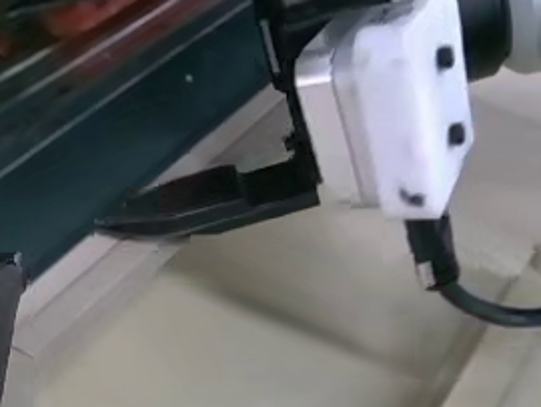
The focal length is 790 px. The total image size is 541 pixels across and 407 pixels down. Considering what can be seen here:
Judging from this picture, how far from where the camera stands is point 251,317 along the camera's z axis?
0.973 ft

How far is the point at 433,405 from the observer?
0.269m

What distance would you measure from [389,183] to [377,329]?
0.115m

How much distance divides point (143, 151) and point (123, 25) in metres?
0.051

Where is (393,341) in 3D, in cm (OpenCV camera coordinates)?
(4.6, 5.2, 29.7)

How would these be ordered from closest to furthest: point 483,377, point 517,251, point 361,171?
point 361,171 → point 483,377 → point 517,251

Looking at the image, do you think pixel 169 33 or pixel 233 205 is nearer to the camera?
pixel 233 205

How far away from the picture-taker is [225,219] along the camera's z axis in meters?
0.247

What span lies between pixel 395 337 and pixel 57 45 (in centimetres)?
16.6

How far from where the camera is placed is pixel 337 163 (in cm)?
20.1

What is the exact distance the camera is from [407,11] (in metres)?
0.190

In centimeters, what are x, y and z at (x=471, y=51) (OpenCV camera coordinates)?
(5.9, -4.5, 23.8)

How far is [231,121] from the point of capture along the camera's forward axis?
0.320 meters

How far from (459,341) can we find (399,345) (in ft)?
0.079

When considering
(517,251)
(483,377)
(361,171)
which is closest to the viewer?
(361,171)

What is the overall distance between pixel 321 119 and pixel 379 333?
0.415 ft

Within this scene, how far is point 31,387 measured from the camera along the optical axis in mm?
265

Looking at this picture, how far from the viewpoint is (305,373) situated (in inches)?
11.13

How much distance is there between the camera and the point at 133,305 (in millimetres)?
293

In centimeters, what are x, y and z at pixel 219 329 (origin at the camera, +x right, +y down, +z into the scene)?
(-1.9, 4.7, 29.1)

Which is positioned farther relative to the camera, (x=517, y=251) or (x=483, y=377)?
(x=517, y=251)

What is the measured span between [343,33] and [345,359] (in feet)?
0.442

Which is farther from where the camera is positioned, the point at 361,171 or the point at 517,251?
the point at 517,251
